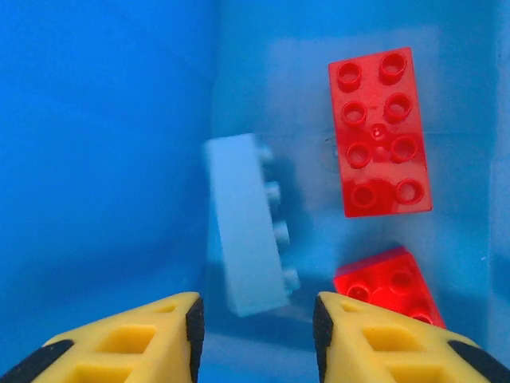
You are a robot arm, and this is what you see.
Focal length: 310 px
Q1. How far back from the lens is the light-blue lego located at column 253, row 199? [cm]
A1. ~11.2 cm.

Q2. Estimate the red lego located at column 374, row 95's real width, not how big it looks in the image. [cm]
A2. ~3.1 cm.

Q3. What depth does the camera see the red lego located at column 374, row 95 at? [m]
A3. ~0.122 m.

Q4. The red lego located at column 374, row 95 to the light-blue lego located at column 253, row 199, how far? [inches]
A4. ~2.5 in.

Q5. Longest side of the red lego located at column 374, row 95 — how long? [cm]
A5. ~6.2 cm.

